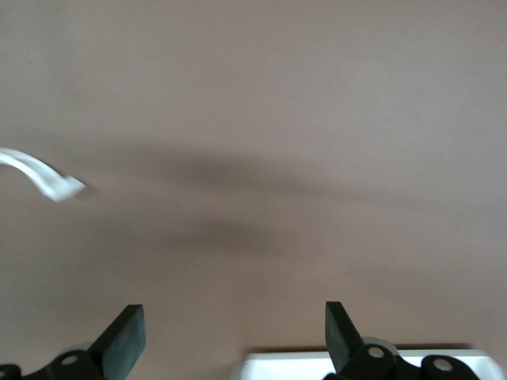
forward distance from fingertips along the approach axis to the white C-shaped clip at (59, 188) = 17.6 cm
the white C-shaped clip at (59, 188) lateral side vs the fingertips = Left
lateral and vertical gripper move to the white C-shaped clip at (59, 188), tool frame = Left by 20.7 cm and up by 5.3 cm
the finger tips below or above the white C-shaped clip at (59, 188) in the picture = Below
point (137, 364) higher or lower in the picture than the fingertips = Lower
